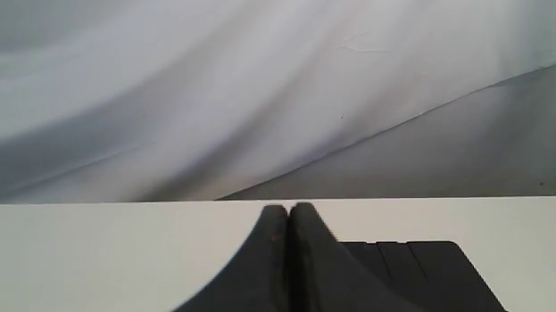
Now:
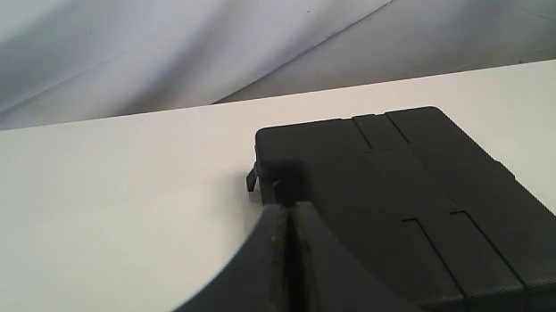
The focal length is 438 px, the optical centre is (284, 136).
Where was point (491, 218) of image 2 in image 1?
out of view
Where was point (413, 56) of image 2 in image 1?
[438, 166]
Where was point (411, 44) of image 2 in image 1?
[437, 155]
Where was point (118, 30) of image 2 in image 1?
[167, 117]
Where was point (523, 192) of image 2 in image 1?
out of view
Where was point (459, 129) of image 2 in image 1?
[475, 270]
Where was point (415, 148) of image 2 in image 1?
[432, 286]
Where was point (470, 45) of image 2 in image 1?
[495, 162]
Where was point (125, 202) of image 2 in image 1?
[156, 298]
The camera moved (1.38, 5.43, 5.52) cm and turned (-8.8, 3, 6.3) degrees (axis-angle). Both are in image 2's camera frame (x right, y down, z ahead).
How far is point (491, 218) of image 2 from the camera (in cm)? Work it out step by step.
Match in image 1: out of view, so can't triangulate
Depth by eye: about 32.3 cm
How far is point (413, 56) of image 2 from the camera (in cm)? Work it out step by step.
Match in image 1: (438, 166)
Lens distortion: small
With the camera's turn undone = (438, 166) rotated by (8.8, -3, -6.3) degrees = (412, 83)
Shift in y = 83 - 56 = 27 px
Pixels from centre = 83 - 136 = -53 px
Depth = (focal length * move down - pixels from centre * move ahead) / shift = (438 * 5.43 - (-53) * 5.52) / 27 = (2378.34 - (-292.56)) / 27 = 2670.9 / 27 = 98.9 cm
